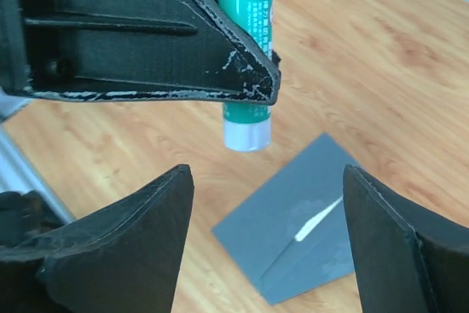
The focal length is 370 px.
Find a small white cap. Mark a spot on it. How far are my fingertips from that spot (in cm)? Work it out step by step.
Where the fingertips would meet: pixel (252, 175), depth ~ 14.9 cm
Small white cap: pixel (247, 137), depth ~ 14.2 cm
Forward = object depth - fingertip depth = 14.2 - 14.9 = -0.7 cm
Right of the fingertips ~ -0.2 cm
Down from the fingertips ~ -1.5 cm
Distance = sqrt(forward**2 + right**2 + down**2) = sqrt((-0.7)**2 + (-0.2)**2 + (-1.5)**2) = 1.7 cm
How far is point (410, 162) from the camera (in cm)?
52.8
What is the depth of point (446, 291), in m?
0.062
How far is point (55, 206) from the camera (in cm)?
53.3
